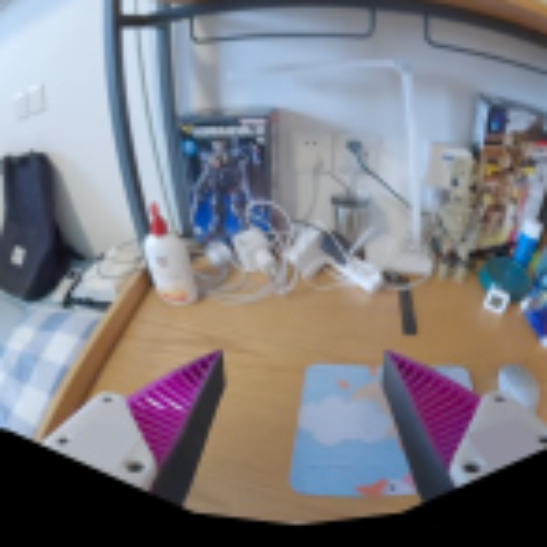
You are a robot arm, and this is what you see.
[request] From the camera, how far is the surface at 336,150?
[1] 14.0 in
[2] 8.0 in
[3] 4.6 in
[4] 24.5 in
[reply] [4]
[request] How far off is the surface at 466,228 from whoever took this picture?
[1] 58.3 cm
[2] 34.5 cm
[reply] [1]
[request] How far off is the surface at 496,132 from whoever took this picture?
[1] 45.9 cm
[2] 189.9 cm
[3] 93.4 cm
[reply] [1]
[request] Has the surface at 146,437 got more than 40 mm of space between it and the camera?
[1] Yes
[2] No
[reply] [1]
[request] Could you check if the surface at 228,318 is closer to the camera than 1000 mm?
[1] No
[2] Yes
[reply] [2]
